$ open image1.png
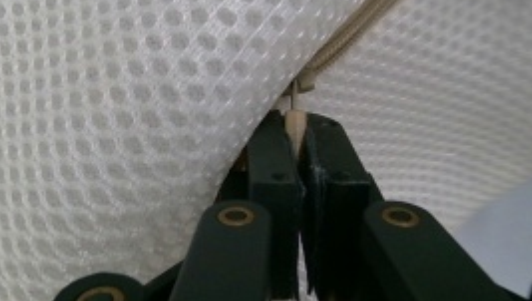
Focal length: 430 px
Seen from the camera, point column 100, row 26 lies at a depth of 4.2 inches.
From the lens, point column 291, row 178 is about 3.2 inches away.
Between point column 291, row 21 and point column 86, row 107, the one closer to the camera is point column 291, row 21.
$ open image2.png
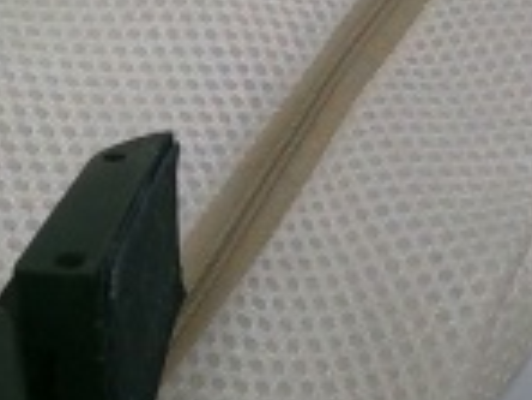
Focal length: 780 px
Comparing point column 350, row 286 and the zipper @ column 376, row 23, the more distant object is the zipper @ column 376, row 23.
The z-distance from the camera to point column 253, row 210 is 6.3 inches.
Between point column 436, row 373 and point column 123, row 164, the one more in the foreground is point column 123, row 164.
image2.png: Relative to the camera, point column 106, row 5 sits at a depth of 6.9 inches.
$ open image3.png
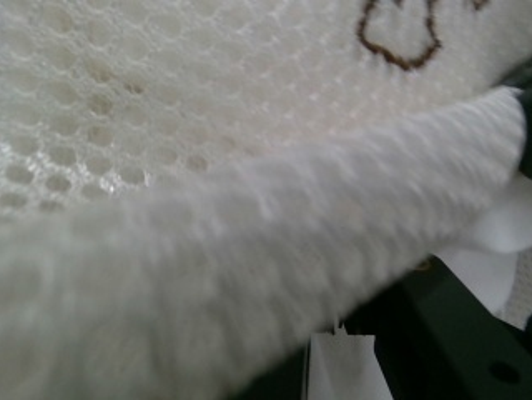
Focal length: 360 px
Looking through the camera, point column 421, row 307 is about 2.4 inches away.
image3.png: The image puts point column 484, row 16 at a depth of 4.3 inches.
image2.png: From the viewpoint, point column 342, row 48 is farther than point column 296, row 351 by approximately 1.3 inches.
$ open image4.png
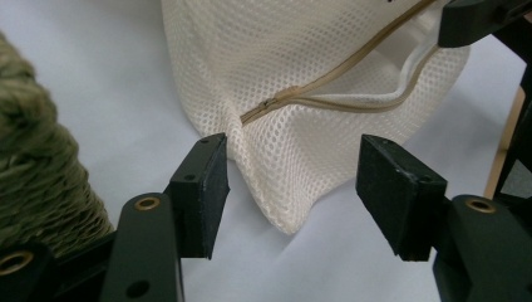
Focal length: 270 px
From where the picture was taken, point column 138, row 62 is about 7.5 inches away.
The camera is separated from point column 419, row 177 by 2.7 inches.
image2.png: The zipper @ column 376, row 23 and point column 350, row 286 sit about 2.7 inches from each other.
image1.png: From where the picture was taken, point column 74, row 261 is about 3.9 inches away.
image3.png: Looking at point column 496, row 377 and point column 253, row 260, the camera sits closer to point column 496, row 377.
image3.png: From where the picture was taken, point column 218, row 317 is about 2.8 inches away.
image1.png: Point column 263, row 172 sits 3.3 inches from the camera.
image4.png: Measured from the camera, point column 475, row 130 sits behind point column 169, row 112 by 4.1 inches.
